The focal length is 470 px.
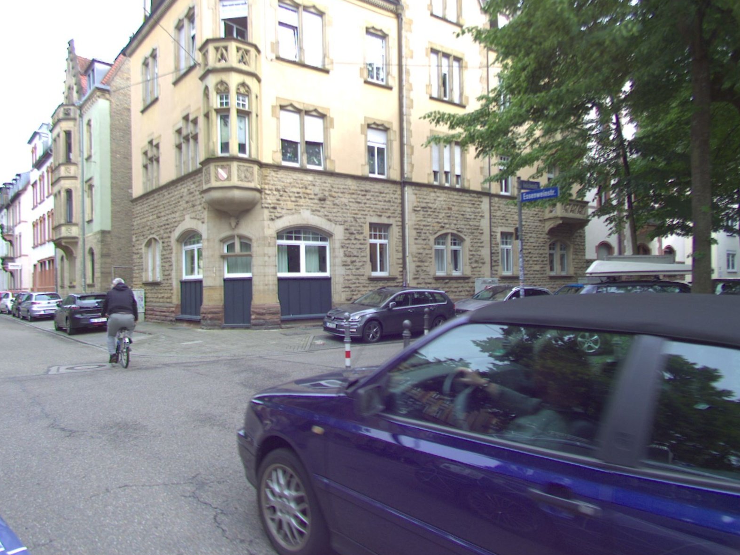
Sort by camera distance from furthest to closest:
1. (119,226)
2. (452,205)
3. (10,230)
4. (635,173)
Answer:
(10,230) > (119,226) > (452,205) > (635,173)

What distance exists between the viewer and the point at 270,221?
15433 millimetres

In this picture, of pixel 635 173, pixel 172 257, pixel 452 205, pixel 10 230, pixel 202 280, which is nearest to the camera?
pixel 635 173

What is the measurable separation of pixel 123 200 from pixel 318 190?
607 inches

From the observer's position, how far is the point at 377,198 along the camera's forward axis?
59.0 feet

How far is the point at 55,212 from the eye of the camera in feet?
111

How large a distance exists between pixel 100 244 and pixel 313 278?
51.1 ft

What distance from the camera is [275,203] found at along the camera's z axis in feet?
50.9

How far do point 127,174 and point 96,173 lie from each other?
62.4 inches

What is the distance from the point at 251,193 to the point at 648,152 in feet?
36.5

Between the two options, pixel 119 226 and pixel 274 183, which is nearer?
pixel 274 183

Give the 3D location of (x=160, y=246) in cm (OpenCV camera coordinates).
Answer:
(-841, -121, 1850)

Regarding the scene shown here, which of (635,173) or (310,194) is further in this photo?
(310,194)

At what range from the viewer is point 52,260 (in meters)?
35.0

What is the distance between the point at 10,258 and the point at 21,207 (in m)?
7.38

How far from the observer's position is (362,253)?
57.8ft

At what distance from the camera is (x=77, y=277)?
1114 inches

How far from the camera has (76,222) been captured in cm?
2799

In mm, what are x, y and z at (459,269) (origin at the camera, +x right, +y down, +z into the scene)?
(3934, -354, 20752)

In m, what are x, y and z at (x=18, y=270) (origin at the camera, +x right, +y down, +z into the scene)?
(-37.32, -0.69, 48.28)

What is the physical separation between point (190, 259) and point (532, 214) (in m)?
16.2

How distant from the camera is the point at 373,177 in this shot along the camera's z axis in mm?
17833

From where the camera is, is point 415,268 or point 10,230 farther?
point 10,230
